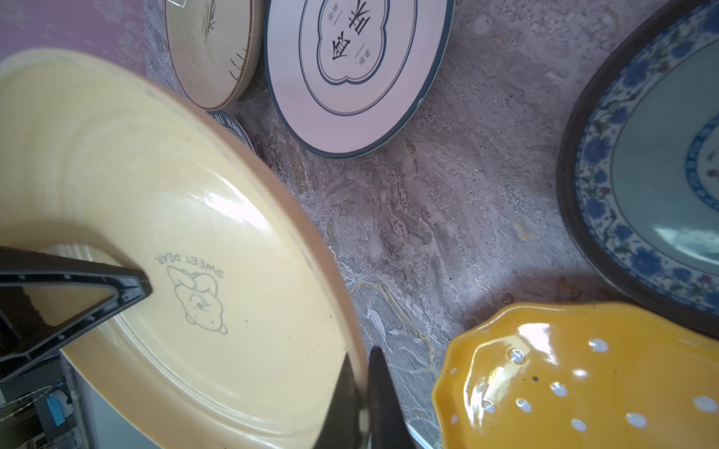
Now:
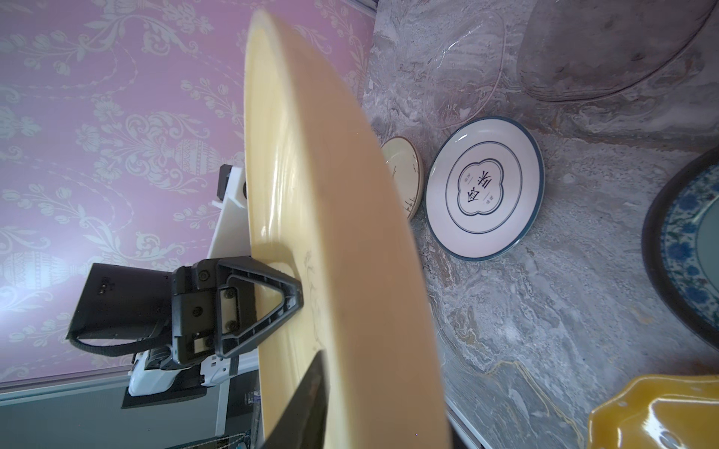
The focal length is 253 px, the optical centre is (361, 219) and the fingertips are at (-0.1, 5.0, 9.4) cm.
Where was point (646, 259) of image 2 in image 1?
[560, 160]
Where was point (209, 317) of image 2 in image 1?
out of view
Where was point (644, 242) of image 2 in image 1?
[565, 135]
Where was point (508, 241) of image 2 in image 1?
[384, 131]
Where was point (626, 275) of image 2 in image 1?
[520, 180]
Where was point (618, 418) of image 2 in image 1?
[477, 343]
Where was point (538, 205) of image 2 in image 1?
[433, 72]
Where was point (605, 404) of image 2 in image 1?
[468, 332]
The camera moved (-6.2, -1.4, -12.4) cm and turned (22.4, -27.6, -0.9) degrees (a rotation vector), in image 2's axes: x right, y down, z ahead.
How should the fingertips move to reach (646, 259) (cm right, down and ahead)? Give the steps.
Match in image 1: (560, 160)
Lens distortion: small
Without the rotation = (560, 160) rotated by (-22.4, 27.6, 0.9) degrees = (909, 263)
Disparity in x = 909 - 646 = 263 px
Pixels from centre = 909 - 361 = 548 px
Depth = (focal length × move right - pixels from centre × move ahead) / disparity = (253 × (-6.2) - 548 × (-12.4)) / 263 = (-1568.6 - (-6795.2)) / 263 = 5226.6 / 263 = 19.9 cm
Right of the camera ≈ 22.5 cm
Down from the camera ≈ 3.0 cm
Offset = (right, down, depth) - fingertips = (22.5, 3.0, 19.9) - (-0.1, 5.0, 9.4) = (22.6, -2.0, 10.5) cm
Between the fingers? no
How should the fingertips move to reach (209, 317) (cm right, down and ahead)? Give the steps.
Match in image 1: out of view, so can't triangulate
Depth by eye ≈ 18.8 cm
Right of the camera ≈ -11.3 cm
Down from the camera ≈ 6.9 cm
Offset = (right, down, depth) - fingertips = (-11.3, 6.9, 18.8) - (-0.1, 5.0, 9.4) = (-11.2, 1.9, 9.4) cm
Between the fingers? no
